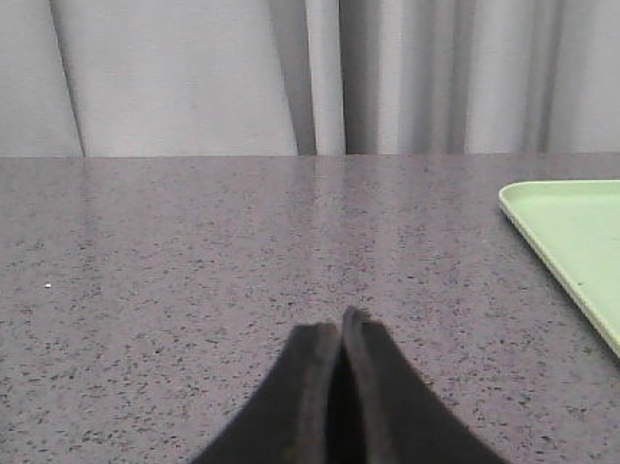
Compute the depth of pixel [604, 6] in camera coordinates.
Options: 13.0 inches | 44.8 inches | 24.1 inches
Answer: 24.1 inches
From where this photo was taken, how far away is pixel [93, 313]?
Options: 6.5 inches | 9.6 inches | 14.3 inches
Answer: 14.3 inches
Please tell me the depth of pixel [436, 87] as seen from the camera.
Options: 168.8 inches | 90.3 inches | 48.3 inches | 25.8 inches
Answer: 25.8 inches
how far away is pixel [604, 6] from pixel [488, 62]
Options: 4.4 inches | 2.2 inches
Answer: 4.4 inches
Estimate depth: pixel [488, 62].
Options: 24.6 inches | 44.7 inches
Answer: 24.6 inches
I need the actual distance from pixel [359, 286] to pixel [436, 87], not the on-screen one.
Options: 13.0 inches | 27.8 inches | 59.4 inches | 126.8 inches
Answer: 13.0 inches
What's the range from the camera to pixel [359, 286]?
Options: 66.5 inches | 31.7 inches | 139.6 inches | 15.1 inches
Answer: 15.1 inches
